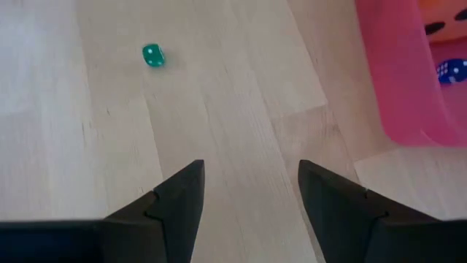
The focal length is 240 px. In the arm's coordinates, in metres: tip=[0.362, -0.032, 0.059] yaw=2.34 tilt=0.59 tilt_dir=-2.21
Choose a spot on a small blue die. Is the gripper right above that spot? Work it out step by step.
Small blue die: at (452, 71)
Where the gripper would land: (256, 176)
Error right in the image: about 0.144 m
Error up in the image: about 0.075 m
Image right, in the arm's axes = (cos(yaw), sin(yaw)) = (cos(2.34), sin(2.34)) = (-0.696, 0.718)
Image up, in the arm's axes = (-sin(yaw), cos(yaw)) = (-0.718, -0.696)
Move = error right * image right + error up * image up = 0.144 * (-0.696, 0.718) + 0.075 * (-0.718, -0.696) = (-0.154, 0.051) m
New position = tip + move = (0.362, -0.032) + (-0.154, 0.051) = (0.208, 0.019) m
Length of the move = sqrt((-0.154)^2 + 0.051^2) = 0.162 m
Lined up (within 0.02 m)? 0.162 >= 0.02, so no
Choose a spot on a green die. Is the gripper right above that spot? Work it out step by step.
Green die: at (152, 55)
Where the gripper would land: (256, 176)
Error right in the image: about -0.082 m
Error up in the image: about 0.095 m
Image right, in the arm's axes = (cos(yaw), sin(yaw)) = (cos(2.34), sin(2.34)) = (-0.696, 0.718)
Image up, in the arm's axes = (-sin(yaw), cos(yaw)) = (-0.718, -0.696)
Move = error right * image right + error up * image up = -0.082 * (-0.696, 0.718) + 0.095 * (-0.718, -0.696) = (-0.011, -0.125) m
New position = tip + move = (0.362, -0.032) + (-0.011, -0.125) = (0.351, -0.157) m
Length of the move = sqrt((-0.011)^2 + (-0.125)^2) = 0.125 m
Lined up (within 0.02 m)? 0.125 >= 0.02, so no
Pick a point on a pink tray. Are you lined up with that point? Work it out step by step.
Pink tray: at (398, 87)
Where the gripper would land: (256, 176)
Error right in the image: about 0.095 m
Error up in the image: about 0.057 m
Image right, in the arm's axes = (cos(yaw), sin(yaw)) = (cos(2.34), sin(2.34)) = (-0.696, 0.718)
Image up, in the arm's axes = (-sin(yaw), cos(yaw)) = (-0.718, -0.696)
Move = error right * image right + error up * image up = 0.095 * (-0.696, 0.718) + 0.057 * (-0.718, -0.696) = (-0.107, 0.029) m
New position = tip + move = (0.362, -0.032) + (-0.107, 0.029) = (0.255, -0.003) m
Length of the move = sqrt((-0.107)^2 + 0.029^2) = 0.111 m
Lined up (within 0.02 m)? 0.111 >= 0.02, so no
